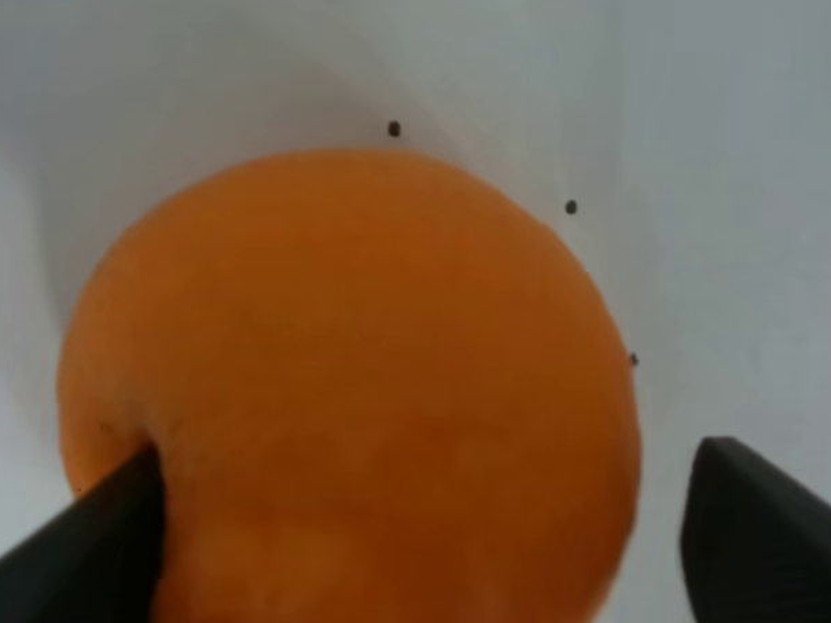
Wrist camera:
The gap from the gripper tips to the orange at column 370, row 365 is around 34mm.
